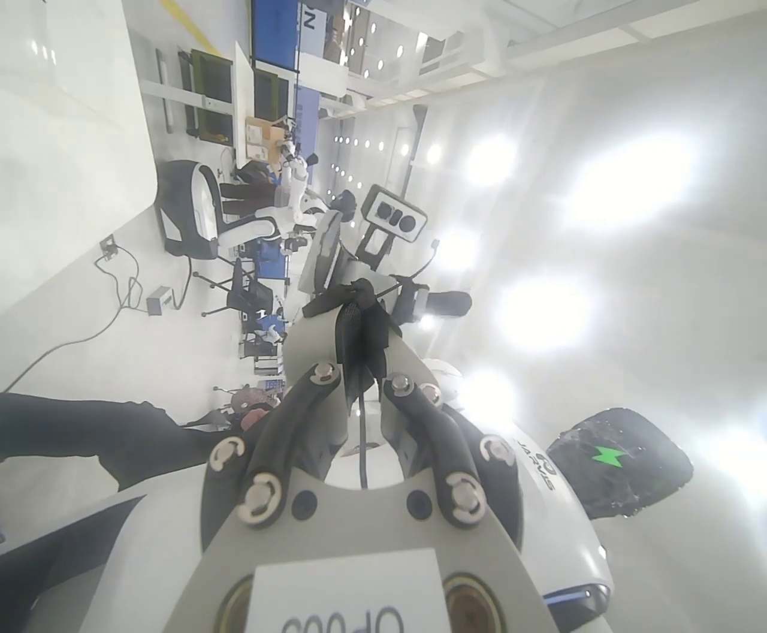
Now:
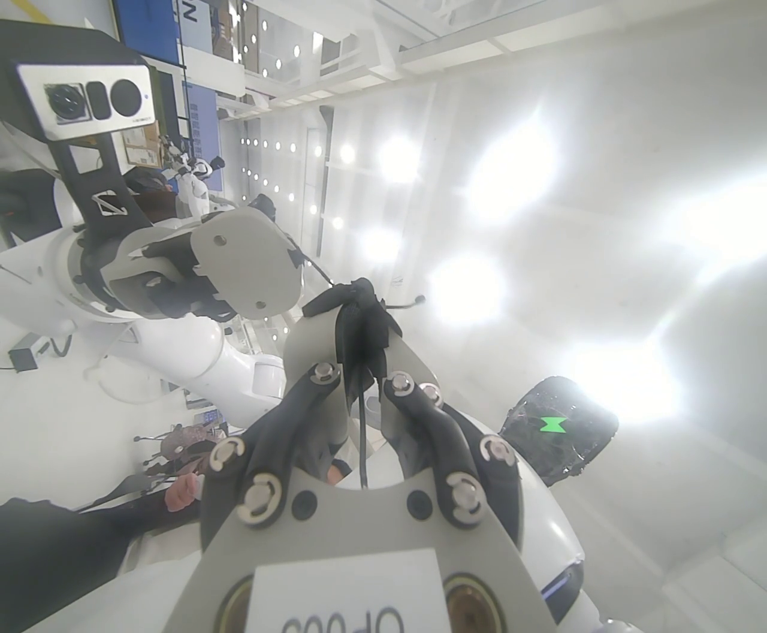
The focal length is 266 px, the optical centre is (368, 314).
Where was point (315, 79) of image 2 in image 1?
[413, 78]
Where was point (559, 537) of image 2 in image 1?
[585, 559]
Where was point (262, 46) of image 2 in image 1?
[367, 48]
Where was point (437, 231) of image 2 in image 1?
[519, 239]
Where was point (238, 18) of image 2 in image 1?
[350, 22]
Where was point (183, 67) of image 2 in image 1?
[297, 72]
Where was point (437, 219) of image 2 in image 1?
[521, 226]
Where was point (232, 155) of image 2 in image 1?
[325, 152]
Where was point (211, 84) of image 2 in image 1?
[317, 86]
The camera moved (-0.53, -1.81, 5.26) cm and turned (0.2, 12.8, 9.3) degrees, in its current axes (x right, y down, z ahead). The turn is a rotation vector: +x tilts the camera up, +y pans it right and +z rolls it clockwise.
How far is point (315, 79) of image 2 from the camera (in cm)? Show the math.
Match in image 1: (413, 78)
Lens distortion: small
Without the rotation = (413, 78) rotated by (-0.2, -12.8, -9.3) degrees = (315, 80)
Parallax in y = 80 - 79 = 1 px, too small to triangulate
Depth by eye ≈ 529.6 cm
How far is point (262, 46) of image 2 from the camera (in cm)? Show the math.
Match in image 1: (367, 48)
Lens distortion: small
Without the rotation = (367, 48) rotated by (-0.2, -12.8, -9.3) degrees = (261, 47)
Parallax in x = 261 - 262 = -1 px, too small to triangulate
Depth by eye ≈ 511.2 cm
